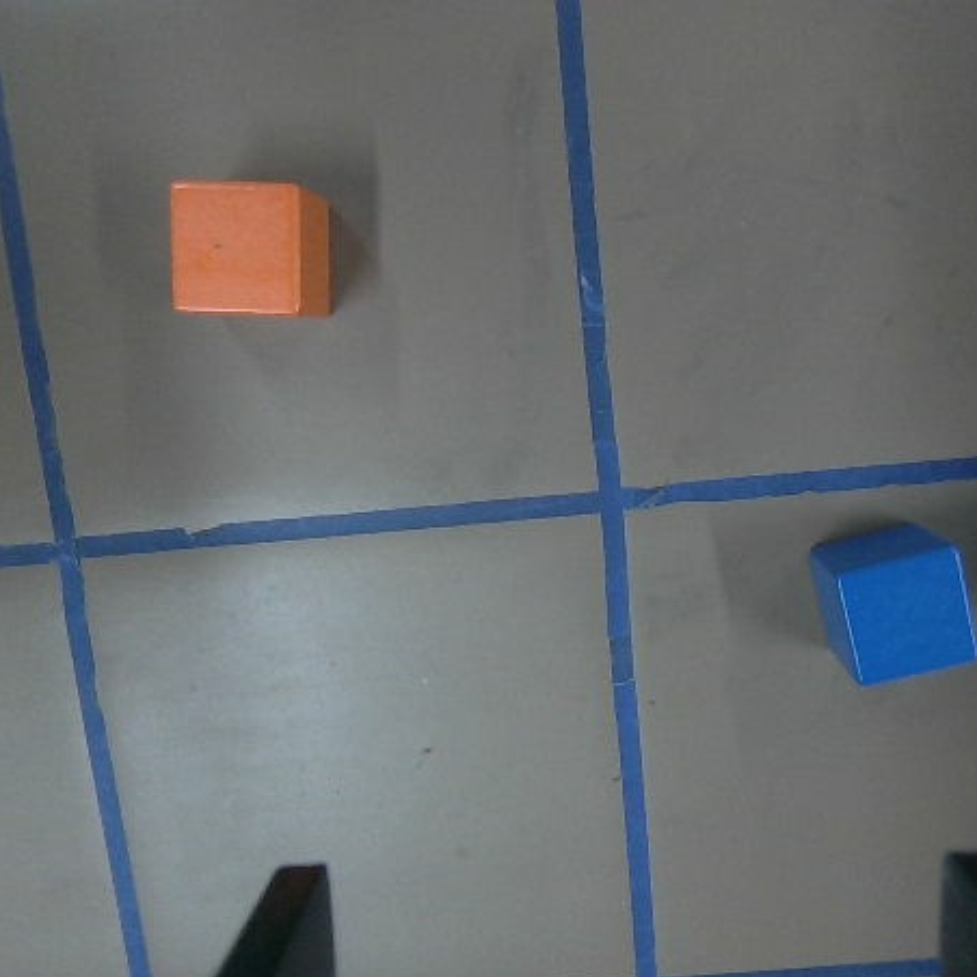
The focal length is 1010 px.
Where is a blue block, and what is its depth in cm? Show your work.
Location: (889, 584)
Edges: (879, 532), (912, 675)
Apparent span = sqrt((912 - 879)^2 + (675 - 532)^2) = 147 px
True span ≈ 6.3 cm
Distance from the camera = focal length * true span / apparent span = 1010 * 6.3 / 147 = 43.3 cm
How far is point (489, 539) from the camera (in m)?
0.45
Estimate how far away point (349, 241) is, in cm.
42.4
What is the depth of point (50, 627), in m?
0.46
